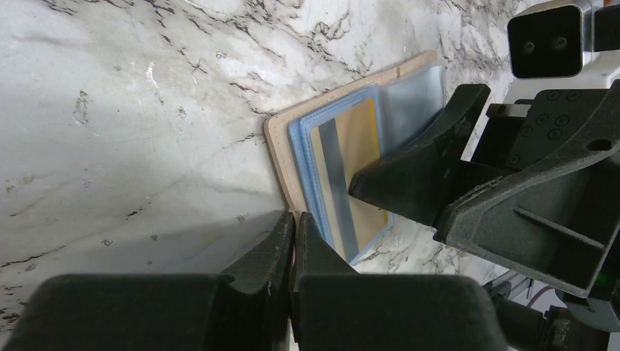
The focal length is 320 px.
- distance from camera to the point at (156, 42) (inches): 4.1
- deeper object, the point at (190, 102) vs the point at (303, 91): point at (303, 91)
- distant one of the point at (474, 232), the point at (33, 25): point at (474, 232)
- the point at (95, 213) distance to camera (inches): 3.9
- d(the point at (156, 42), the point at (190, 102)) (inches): 0.9
